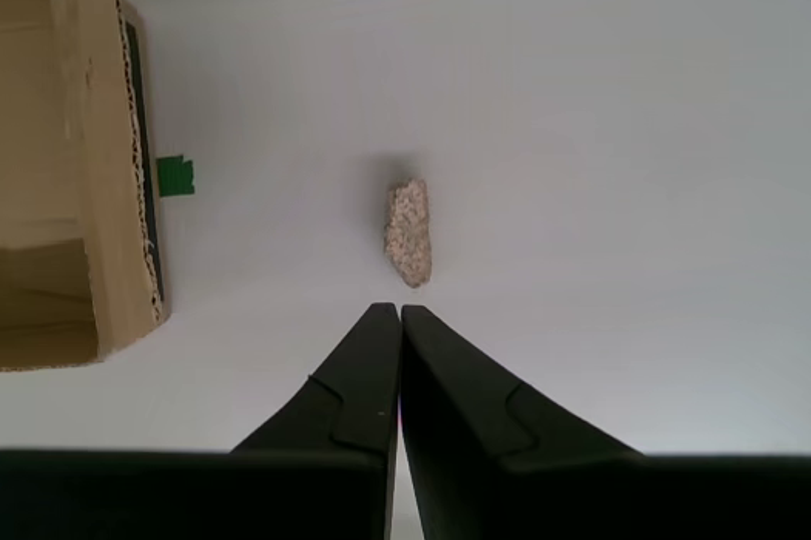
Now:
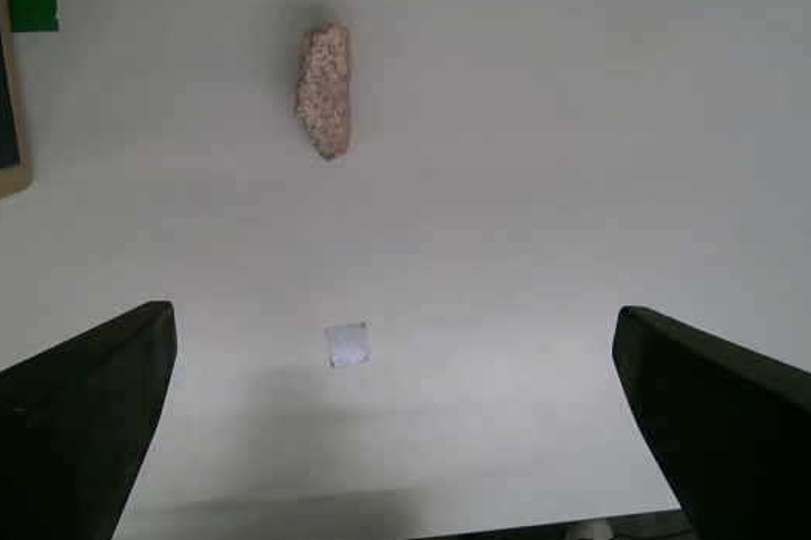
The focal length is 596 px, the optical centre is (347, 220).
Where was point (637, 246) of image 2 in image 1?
[711, 358]
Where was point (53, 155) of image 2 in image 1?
[188, 292]
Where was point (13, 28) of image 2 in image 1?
[160, 194]
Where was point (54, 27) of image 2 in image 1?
[191, 191]
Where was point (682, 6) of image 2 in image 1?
[724, 140]
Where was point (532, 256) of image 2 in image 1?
[607, 371]
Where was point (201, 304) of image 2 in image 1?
hidden
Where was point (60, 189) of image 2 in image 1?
[193, 319]
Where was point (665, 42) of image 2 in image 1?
[712, 171]
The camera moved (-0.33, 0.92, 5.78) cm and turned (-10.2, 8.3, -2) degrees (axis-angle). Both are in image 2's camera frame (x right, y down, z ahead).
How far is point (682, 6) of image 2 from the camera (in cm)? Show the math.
Same point in image 1: (724, 140)
Lens distortion: small
Corrected for the turn = (724, 140) rotated by (10.2, -8.3, 2) degrees = (628, 50)
Parallax in x = 628 - 682 = -54 px
Pixels from centre = 628 - 347 = 281 px
Depth = (focal length * move right - pixels from centre * move ahead) / parallax = (596 * (-0.33) - 281 * 5.78) / (-54) = (-196.68 - 1624.18) / (-54) = -1820.86 / (-54) = 33.7 cm
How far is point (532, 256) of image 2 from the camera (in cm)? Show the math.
Same point in image 1: (607, 371)
Lens distortion: small
Corrected for the turn = (607, 371) rotated by (10.2, -8.3, 2) degrees = (501, 264)
Parallax in x = 501 - 532 = -31 px
Pixels from centre = 501 - 347 = 154 px
Depth = (focal length * move right - pixels from centre * move ahead) / parallax = (596 * (-0.33) - 154 * 5.78) / (-31) = (-196.68 - 890.12) / (-31) = -1086.8 / (-31) = 35.1 cm
